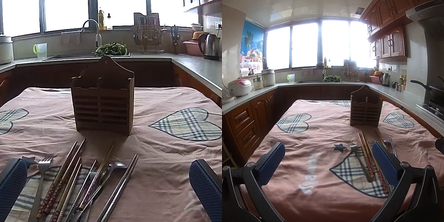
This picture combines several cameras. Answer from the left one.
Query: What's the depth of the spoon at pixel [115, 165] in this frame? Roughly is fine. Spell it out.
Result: Thirty-five centimetres.
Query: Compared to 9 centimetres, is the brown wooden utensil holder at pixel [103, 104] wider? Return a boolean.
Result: True
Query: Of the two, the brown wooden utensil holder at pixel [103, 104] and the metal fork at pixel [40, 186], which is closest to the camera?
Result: The metal fork.
